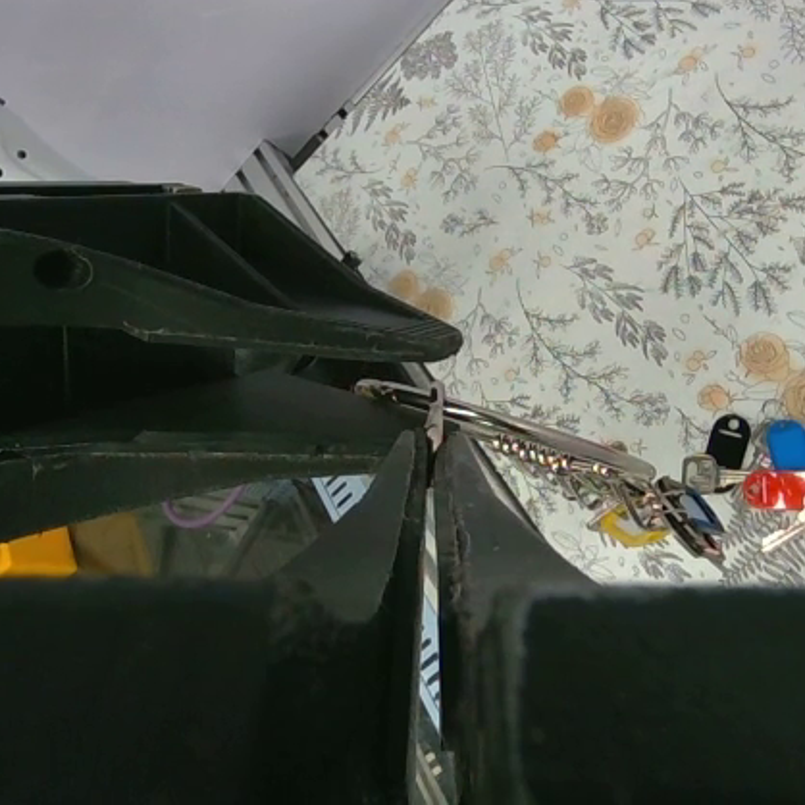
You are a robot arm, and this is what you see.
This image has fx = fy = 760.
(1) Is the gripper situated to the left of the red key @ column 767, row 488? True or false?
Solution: true
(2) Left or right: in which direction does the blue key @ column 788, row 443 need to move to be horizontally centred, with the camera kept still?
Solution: left
